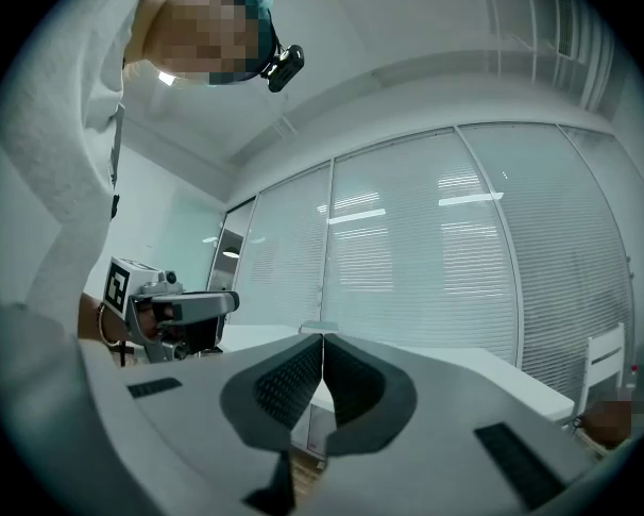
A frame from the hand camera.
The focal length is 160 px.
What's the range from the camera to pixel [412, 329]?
707 mm.

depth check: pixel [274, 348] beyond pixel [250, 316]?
Nope.

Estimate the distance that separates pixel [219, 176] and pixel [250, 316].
2505 mm.

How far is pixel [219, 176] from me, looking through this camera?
2369 mm.

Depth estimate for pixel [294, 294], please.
1149 mm.

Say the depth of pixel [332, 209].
1208 mm.

